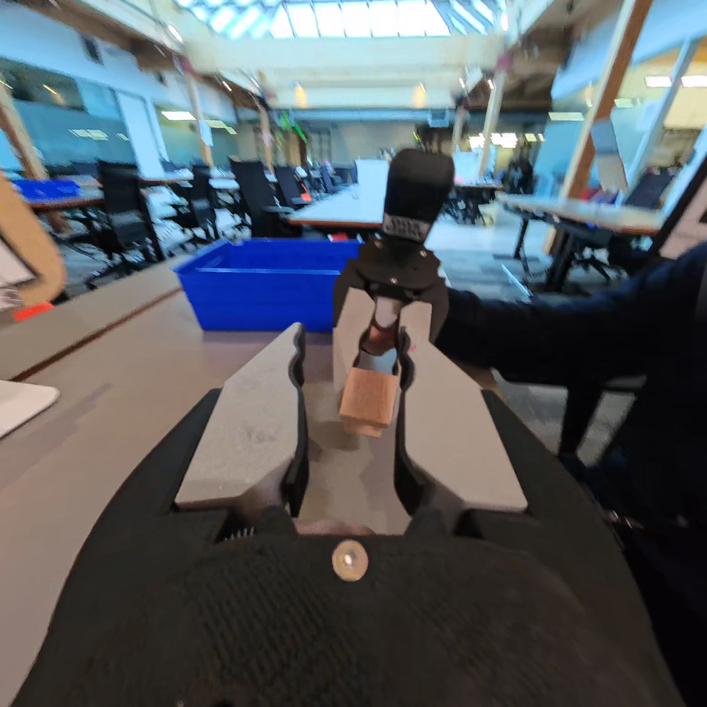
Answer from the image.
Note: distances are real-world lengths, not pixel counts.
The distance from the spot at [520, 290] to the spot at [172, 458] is 332 cm.
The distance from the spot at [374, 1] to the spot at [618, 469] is 743 cm.
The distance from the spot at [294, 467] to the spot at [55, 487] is 30 cm.
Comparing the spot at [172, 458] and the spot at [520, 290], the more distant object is the spot at [520, 290].
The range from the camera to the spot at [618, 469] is 35 cm.
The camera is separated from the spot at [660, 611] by 26 cm.
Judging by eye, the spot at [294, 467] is 7 cm from the camera.
